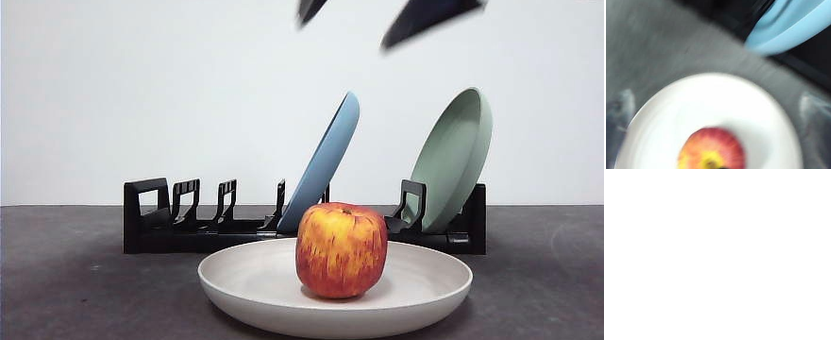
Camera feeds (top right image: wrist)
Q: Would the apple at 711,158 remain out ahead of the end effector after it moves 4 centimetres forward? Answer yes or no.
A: yes
